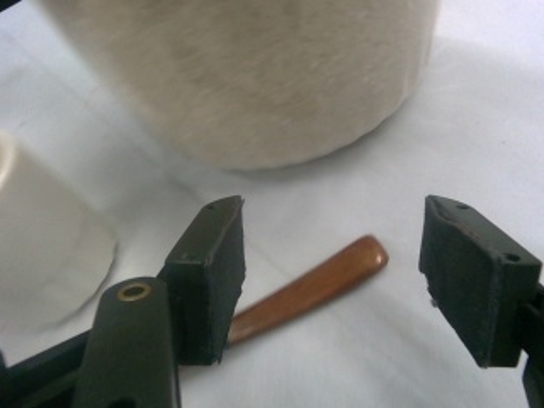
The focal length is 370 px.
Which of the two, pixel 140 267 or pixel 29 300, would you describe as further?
pixel 140 267

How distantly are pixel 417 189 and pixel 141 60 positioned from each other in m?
0.123

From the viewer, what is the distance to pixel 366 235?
6.13 inches

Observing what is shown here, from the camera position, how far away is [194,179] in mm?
206

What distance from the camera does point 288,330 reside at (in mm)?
145

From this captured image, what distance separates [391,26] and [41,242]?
15.4cm

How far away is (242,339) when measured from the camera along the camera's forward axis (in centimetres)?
14.6

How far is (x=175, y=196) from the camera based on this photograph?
203mm

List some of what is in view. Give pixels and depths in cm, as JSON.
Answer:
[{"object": "spoon handle", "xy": [315, 286], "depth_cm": 14.6}]

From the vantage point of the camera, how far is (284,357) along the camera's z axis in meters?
0.140

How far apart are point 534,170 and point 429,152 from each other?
45mm

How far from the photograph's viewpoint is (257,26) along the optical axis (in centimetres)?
11.2

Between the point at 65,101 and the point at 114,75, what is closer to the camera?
the point at 114,75

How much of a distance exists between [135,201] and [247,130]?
95 millimetres

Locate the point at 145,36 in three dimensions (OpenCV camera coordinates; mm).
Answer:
(-39, -52, 118)

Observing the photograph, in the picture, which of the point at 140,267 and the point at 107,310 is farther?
the point at 140,267

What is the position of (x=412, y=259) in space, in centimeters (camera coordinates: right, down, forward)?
(5.7, 2.3, 14.6)

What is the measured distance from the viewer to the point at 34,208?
14.4cm
